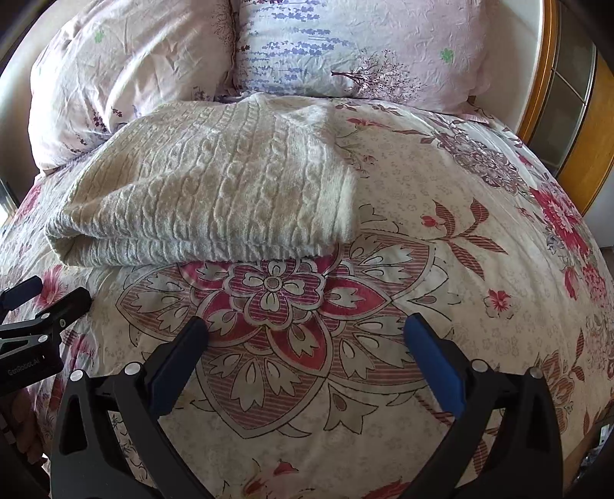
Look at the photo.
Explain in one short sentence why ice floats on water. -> Ice floats because it is less dense than liquid water.
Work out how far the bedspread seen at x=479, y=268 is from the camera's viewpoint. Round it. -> 13 centimeters
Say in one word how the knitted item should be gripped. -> Gently
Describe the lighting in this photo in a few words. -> Bright and fairly even
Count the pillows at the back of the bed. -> There are two pillows.
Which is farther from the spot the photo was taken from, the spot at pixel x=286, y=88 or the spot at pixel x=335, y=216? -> the spot at pixel x=286, y=88
